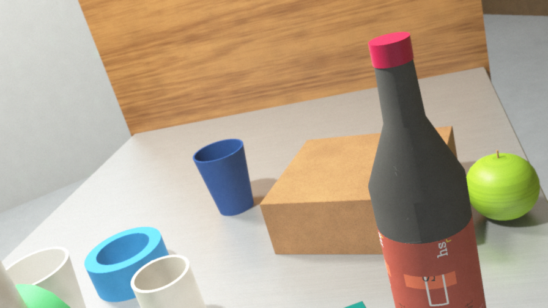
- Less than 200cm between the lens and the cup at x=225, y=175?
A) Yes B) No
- A
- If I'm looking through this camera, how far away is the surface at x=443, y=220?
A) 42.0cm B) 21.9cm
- A
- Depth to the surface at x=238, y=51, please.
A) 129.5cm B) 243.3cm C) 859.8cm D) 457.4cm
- A
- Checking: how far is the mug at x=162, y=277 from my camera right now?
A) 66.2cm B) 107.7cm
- A
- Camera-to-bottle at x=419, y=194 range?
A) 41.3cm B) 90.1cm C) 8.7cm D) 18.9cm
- A
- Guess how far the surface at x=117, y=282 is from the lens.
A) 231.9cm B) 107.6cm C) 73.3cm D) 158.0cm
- C
